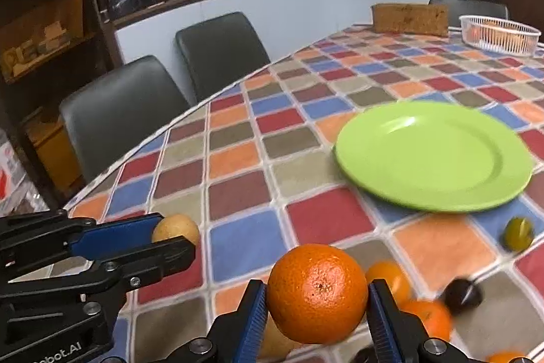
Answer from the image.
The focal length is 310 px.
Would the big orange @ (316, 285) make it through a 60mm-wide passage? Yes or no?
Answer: Yes.
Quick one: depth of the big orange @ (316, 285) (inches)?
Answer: 4.2
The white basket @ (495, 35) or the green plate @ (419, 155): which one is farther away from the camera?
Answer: white basket
